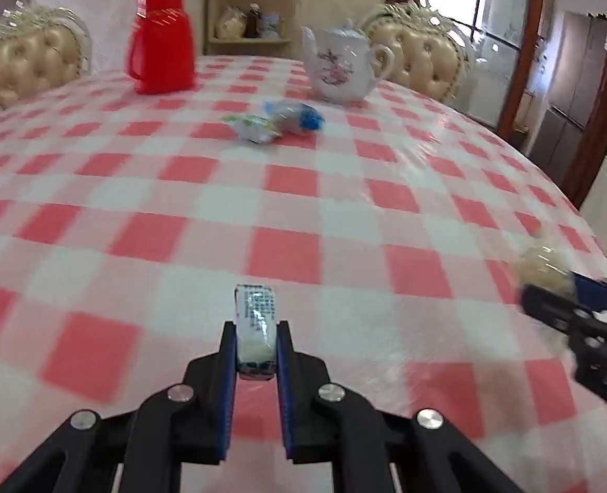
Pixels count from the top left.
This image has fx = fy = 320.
Measured from the camera, the point at (461, 64) sits behind the checked table @ (156, 234) by 32 inches.
Between the point at (412, 310) and the small white snack packet @ (255, 328), the one that lies farther from the camera is the point at (412, 310).
In camera coordinates, the point at (8, 337) has a depth of 6 inches.
In this image, the depth of the point at (61, 14) is roughly 30 inches.
Weighing the point at (385, 206) against the point at (119, 455) for camera distance, the nearer is the point at (119, 455).
